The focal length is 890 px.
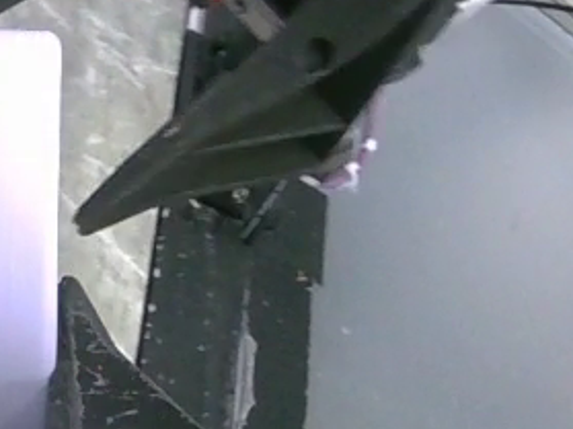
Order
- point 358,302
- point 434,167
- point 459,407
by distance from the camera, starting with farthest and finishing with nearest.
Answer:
point 434,167 > point 459,407 > point 358,302

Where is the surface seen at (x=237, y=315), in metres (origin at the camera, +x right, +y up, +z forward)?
(-0.029, -0.057, 0.516)

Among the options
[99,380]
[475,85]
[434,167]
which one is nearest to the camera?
[99,380]

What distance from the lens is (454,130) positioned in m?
0.755

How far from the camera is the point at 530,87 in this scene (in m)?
0.873

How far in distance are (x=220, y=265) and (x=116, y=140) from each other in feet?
0.309

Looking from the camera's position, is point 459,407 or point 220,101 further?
point 459,407

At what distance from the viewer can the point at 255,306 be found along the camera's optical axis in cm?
52.6

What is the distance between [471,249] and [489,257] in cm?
2.2

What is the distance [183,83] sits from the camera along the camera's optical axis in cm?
55.2

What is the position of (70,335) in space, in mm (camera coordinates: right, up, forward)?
(-27, -15, 109)

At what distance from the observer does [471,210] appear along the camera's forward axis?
73.0cm

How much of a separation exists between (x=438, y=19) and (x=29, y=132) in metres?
0.137

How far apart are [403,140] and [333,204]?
112 mm

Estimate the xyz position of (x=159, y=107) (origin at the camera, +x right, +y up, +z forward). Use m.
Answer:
(-0.076, 0.064, 0.530)

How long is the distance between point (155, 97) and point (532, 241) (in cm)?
37.7

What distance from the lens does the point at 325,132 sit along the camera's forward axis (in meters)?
0.265

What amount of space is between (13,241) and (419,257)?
566 millimetres

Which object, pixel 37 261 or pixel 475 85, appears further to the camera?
pixel 475 85

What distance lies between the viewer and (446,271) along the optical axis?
67.9cm

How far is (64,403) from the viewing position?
3.59 inches

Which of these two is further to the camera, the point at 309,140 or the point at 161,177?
the point at 309,140

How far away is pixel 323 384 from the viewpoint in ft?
1.799
